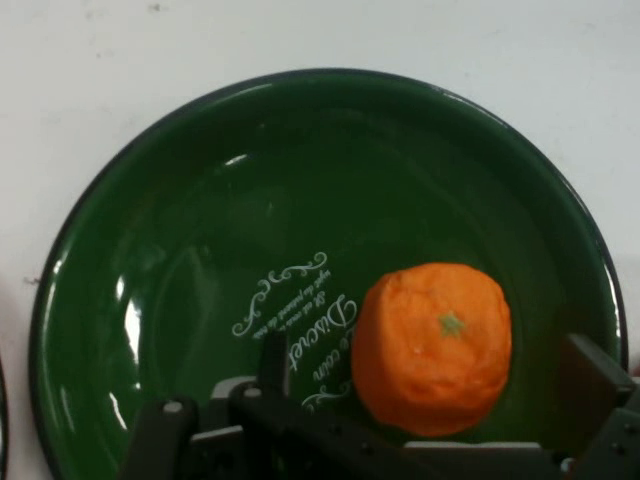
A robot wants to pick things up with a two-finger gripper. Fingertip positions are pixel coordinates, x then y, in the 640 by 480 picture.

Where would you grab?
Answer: [[326, 358], [528, 358]]

